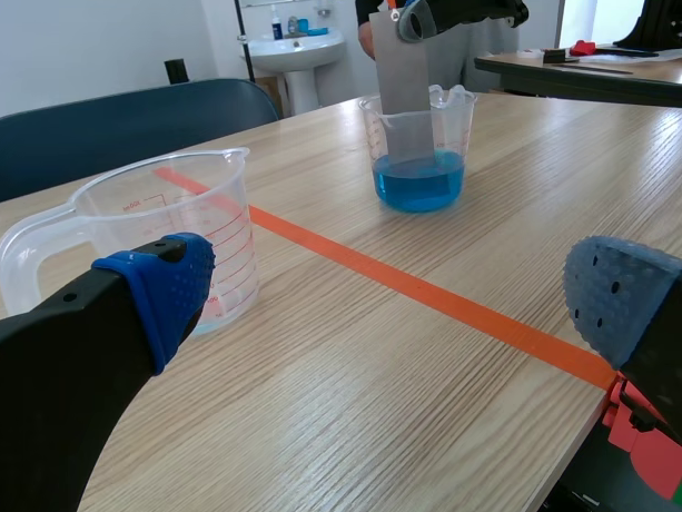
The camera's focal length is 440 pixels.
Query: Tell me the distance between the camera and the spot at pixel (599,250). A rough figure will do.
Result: 9 cm
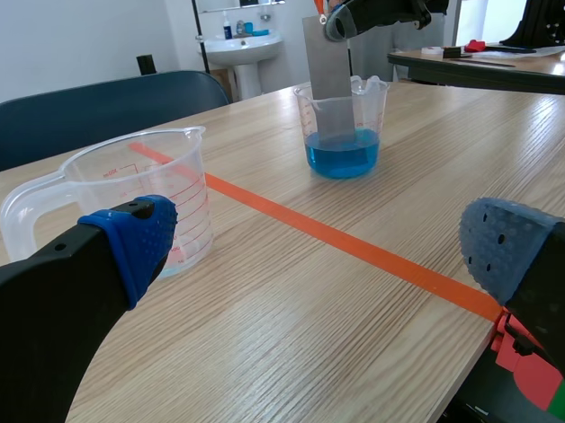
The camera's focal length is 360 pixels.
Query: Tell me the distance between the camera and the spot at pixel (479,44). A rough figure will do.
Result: 107 cm
